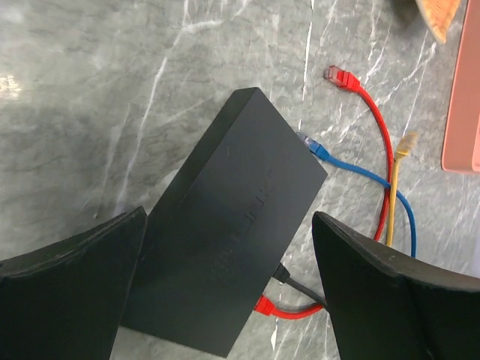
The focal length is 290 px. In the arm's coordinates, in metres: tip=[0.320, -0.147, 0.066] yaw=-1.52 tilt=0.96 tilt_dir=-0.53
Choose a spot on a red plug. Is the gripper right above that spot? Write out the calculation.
Red plug: pixel (340, 78)
Spot straight below the gripper: (198, 206)
Error right in the image ≈ 0.143 m
Error up in the image ≈ 0.094 m
Image right, in the arm's axes = (cos(yaw), sin(yaw)) = (cos(-1.52), sin(-1.52)) = (0.051, -0.999)
Image up, in the arm's axes = (-sin(yaw), cos(yaw)) = (0.999, 0.051)
Move = error right × image right + error up × image up = 0.143 × (0.051, -0.999) + 0.094 × (0.999, 0.051) = (0.101, -0.138) m
New position = tip + move = (0.320, -0.147) + (0.101, -0.138) = (0.421, -0.285) m
Length of the move = √(0.101² + (-0.138)²) = 0.171 m
Lined up (within 0.02 m)? 0.171 ≥ 0.02, so no
